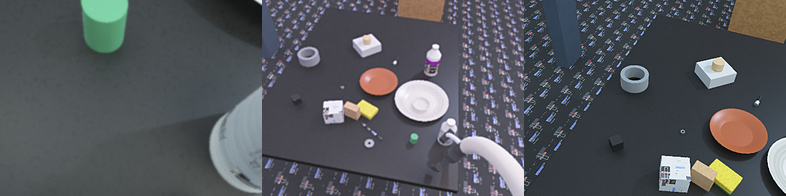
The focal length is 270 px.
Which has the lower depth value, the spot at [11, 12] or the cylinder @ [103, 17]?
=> the cylinder @ [103, 17]
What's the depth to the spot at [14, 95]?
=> 18.4 cm
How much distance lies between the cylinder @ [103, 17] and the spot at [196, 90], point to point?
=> 8.2 cm
